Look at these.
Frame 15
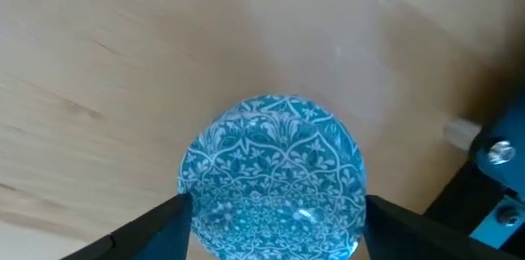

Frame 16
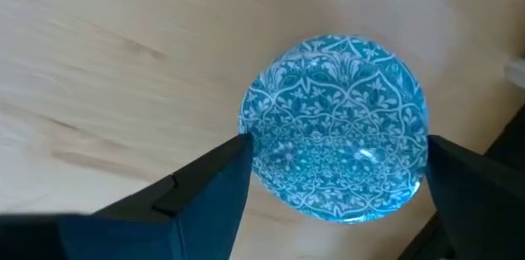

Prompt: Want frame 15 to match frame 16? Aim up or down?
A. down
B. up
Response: A.

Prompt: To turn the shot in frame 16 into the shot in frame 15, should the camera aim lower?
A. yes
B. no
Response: B.

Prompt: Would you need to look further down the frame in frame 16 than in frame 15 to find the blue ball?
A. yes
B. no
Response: B.

